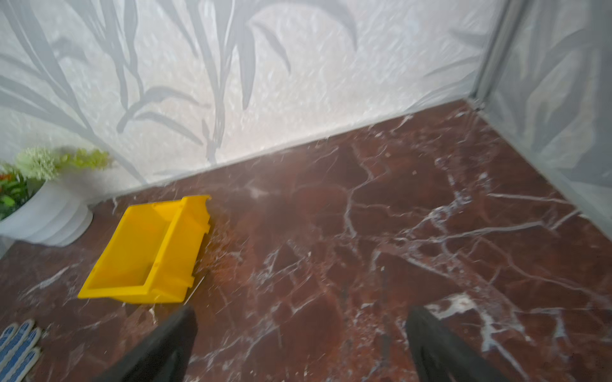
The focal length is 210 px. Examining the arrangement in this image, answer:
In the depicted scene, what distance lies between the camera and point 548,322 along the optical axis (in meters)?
0.216

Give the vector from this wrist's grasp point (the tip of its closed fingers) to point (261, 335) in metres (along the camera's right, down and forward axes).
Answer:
(-0.046, 0.123, 0.183)

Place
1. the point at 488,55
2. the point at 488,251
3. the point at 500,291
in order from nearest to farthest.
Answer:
the point at 500,291
the point at 488,251
the point at 488,55

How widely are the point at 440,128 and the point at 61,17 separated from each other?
2.089 feet

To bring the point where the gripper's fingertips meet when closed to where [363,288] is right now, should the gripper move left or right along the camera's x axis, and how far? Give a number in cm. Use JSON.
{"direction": "right", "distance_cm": 8.4}

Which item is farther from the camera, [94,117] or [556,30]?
[94,117]

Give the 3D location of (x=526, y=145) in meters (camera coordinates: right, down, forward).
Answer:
(0.412, -0.077, 0.389)

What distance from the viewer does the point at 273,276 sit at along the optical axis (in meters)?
0.319

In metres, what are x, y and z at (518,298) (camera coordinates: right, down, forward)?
(0.237, 0.108, 0.232)

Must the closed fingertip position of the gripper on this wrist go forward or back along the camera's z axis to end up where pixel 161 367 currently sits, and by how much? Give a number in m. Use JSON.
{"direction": "back", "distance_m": 0.021}

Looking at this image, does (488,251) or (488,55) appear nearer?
(488,251)

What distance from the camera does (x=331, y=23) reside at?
35.6 cm

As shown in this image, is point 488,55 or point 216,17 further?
point 488,55

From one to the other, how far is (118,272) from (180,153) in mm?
269

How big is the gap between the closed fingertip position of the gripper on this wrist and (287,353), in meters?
0.211

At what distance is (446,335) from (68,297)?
597 millimetres

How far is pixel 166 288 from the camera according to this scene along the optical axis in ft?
0.990

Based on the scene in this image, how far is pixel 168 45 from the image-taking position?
1.190ft

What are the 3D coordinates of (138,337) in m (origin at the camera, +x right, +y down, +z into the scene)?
(-0.238, 0.204, 0.320)

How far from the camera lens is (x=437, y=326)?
3.02 inches

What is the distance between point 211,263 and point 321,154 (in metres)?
0.276

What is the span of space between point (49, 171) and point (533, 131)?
0.905m

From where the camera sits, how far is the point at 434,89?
0.448 metres

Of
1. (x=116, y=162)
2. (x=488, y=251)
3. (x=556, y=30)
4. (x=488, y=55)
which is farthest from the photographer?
(x=116, y=162)

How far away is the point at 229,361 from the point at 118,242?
0.830ft

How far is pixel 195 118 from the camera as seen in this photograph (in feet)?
1.505

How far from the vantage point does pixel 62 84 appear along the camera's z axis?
39.0 cm
